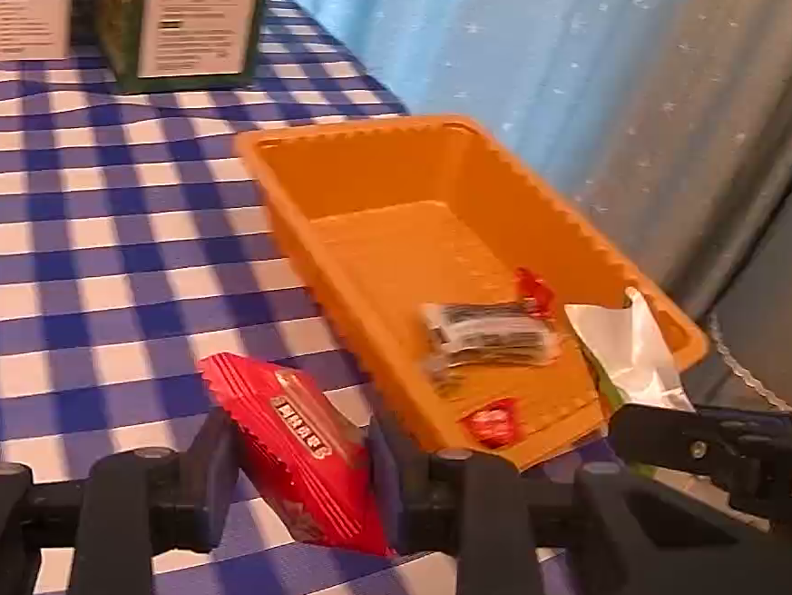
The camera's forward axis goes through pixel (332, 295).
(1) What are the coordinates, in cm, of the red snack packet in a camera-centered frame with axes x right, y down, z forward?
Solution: (-0.2, 3.8, 13.3)
